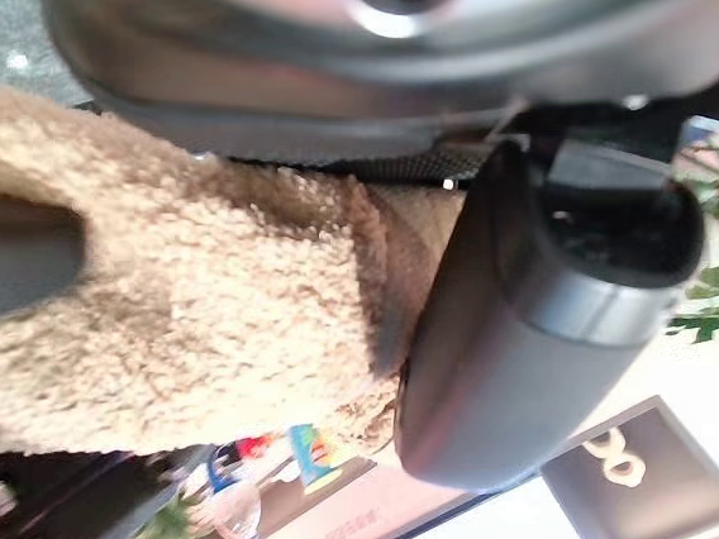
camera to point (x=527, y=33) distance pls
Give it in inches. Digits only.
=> 1.7
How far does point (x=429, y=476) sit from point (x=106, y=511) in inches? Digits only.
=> 4.0
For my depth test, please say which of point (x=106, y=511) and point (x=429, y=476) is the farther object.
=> point (x=106, y=511)
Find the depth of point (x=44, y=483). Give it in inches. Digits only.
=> 4.8
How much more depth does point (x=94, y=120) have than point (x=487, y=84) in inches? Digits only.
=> 1.1
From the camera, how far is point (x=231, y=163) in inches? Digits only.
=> 2.9
